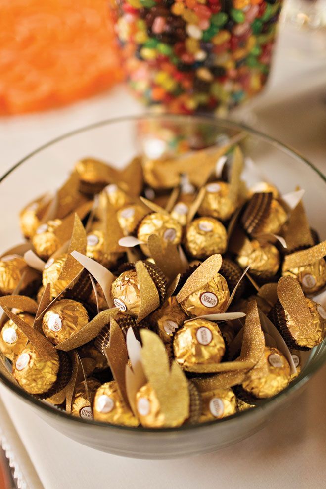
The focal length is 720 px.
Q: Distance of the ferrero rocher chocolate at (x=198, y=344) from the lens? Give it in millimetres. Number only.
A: 405
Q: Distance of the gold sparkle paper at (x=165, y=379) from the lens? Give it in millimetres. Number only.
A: 378
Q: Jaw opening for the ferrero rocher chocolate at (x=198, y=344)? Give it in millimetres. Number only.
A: 30
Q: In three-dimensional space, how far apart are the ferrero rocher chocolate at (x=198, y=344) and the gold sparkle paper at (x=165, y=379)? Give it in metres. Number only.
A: 0.04
